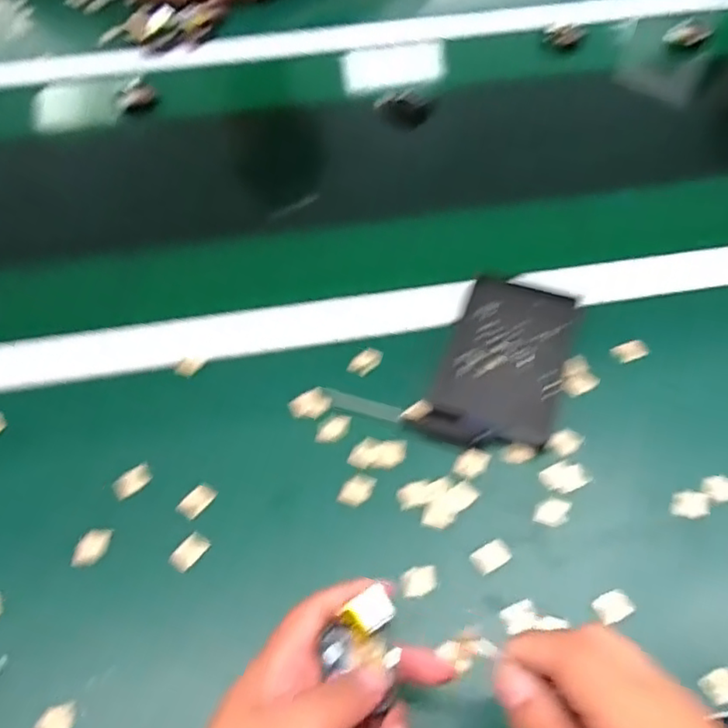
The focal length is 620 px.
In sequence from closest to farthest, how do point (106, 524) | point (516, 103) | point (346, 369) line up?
1. point (106, 524)
2. point (346, 369)
3. point (516, 103)

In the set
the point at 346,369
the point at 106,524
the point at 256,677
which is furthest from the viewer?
the point at 346,369

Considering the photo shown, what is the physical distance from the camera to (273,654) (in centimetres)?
30.8

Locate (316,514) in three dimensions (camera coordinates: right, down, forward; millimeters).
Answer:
(-33, 103, 429)

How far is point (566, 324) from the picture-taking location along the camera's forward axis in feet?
1.618

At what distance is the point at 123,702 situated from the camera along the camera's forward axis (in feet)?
1.210

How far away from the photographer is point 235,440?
45.6cm

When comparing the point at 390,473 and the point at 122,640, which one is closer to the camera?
the point at 122,640

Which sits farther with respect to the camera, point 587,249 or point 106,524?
point 587,249

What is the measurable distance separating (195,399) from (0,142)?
59.3 cm

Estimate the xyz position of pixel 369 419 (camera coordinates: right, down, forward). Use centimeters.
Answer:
(0.4, 4.1, 46.5)

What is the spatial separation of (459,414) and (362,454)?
0.253ft

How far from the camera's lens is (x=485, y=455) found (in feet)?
1.447

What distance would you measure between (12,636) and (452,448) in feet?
1.009

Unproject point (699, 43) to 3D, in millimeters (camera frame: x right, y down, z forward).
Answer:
(417, -398, 773)

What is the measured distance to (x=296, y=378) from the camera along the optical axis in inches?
19.17

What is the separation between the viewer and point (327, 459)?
45.0 cm

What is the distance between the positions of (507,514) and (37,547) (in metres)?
0.318

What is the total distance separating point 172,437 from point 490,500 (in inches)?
9.18

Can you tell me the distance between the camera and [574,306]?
0.495 m

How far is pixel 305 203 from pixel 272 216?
3.03 inches

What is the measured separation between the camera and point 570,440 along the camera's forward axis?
0.448 meters
